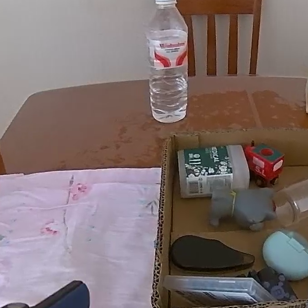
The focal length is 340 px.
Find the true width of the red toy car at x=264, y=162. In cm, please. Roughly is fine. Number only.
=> 4
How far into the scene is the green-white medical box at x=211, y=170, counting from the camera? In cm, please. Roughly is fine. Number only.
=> 39
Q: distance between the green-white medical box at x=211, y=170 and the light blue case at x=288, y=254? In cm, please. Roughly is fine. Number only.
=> 13
